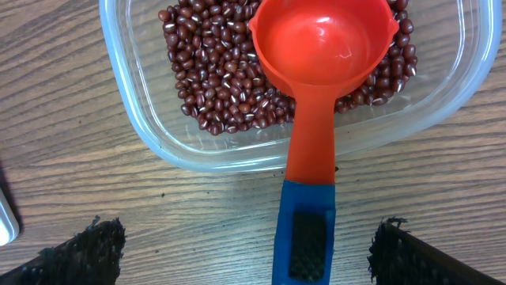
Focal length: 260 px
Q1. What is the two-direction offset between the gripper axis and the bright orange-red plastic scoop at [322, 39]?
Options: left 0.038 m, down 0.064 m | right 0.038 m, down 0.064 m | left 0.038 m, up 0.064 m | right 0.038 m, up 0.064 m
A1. right 0.038 m, up 0.064 m

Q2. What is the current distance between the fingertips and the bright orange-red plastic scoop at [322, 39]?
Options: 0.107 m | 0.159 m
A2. 0.107 m

